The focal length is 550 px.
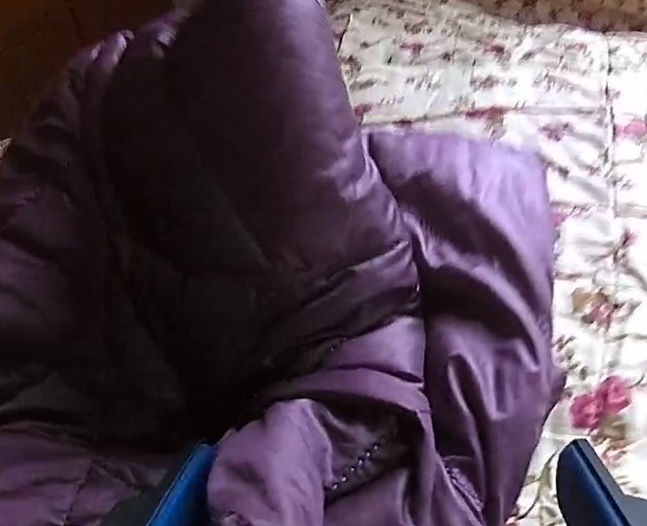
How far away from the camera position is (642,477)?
14.1 centimetres

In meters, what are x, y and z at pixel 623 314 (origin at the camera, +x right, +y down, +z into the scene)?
(0.116, 0.018, 0.190)

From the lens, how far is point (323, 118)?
0.447 ft

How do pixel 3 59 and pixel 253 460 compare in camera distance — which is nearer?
pixel 253 460

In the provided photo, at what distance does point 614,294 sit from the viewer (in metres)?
0.198

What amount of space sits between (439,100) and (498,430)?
29.1 centimetres

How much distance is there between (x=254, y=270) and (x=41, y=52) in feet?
4.694

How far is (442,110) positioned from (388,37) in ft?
1.043

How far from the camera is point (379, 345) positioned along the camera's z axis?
5.30 inches

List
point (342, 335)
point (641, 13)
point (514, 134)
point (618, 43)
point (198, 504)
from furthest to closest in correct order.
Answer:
point (641, 13) > point (618, 43) > point (514, 134) > point (342, 335) > point (198, 504)

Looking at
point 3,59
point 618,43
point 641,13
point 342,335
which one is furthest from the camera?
point 3,59

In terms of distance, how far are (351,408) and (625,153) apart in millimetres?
235

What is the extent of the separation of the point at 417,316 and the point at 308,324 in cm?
2.9

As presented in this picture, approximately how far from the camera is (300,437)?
0.111m

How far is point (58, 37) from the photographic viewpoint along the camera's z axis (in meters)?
1.270

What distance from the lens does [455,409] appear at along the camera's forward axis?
11.9 cm

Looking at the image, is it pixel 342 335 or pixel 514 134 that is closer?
pixel 342 335

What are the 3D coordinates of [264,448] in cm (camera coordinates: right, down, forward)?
(-1.3, 3.8, 10.8)

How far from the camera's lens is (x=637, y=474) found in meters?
0.143

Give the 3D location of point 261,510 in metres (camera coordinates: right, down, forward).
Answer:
(-0.013, 0.046, 0.094)

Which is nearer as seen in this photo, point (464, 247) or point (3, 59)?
point (464, 247)

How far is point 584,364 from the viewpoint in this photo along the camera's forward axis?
179 millimetres

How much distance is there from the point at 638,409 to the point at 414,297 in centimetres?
9.2
